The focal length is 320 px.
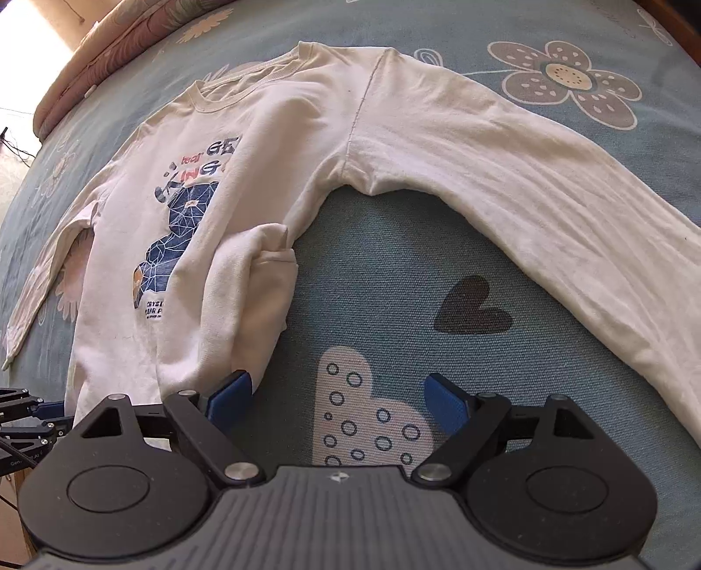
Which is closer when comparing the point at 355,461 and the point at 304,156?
the point at 355,461

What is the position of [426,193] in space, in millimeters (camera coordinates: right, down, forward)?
(56, -69, 196)

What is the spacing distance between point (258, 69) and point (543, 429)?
422 millimetres

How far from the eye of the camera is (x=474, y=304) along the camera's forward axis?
0.168 meters

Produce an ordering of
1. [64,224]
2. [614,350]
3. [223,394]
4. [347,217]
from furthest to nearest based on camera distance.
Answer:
1. [64,224]
2. [347,217]
3. [614,350]
4. [223,394]

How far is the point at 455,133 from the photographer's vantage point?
19.9 centimetres

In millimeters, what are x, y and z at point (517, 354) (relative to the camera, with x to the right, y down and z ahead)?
(94, 28, 153)

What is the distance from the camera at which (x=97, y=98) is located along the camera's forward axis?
623mm

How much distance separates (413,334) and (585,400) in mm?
106

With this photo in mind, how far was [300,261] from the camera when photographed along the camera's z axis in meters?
0.211

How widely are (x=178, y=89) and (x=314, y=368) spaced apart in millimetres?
487

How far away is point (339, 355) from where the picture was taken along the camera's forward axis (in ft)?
0.606

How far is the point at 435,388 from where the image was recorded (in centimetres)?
12.2

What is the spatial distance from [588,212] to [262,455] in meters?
0.253

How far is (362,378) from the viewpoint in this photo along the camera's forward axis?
0.583 feet

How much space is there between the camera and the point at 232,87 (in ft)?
1.058

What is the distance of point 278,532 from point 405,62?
0.336 m

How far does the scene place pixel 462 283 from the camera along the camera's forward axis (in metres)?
0.174

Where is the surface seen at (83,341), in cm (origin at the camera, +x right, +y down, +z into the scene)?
(-27.8, 4.4, 27.2)

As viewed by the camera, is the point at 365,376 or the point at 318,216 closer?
the point at 365,376

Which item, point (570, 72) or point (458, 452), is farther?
point (570, 72)

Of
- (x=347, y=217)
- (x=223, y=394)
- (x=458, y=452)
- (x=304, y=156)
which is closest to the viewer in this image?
(x=458, y=452)

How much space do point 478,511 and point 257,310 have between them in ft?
0.452
